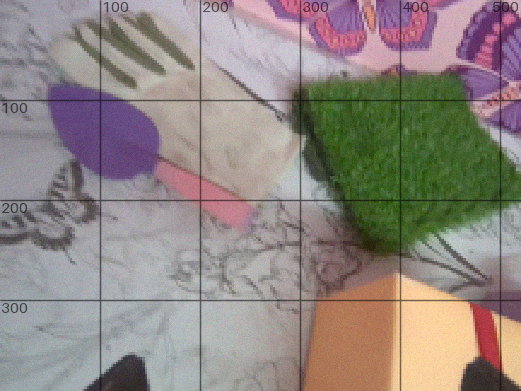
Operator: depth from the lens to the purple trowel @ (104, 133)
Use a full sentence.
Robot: Relative to the camera, the purple trowel @ (104, 133) sits at a depth of 30cm.
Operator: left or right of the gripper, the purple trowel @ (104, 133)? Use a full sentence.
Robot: Relative to my fingers, the purple trowel @ (104, 133) is on my left.
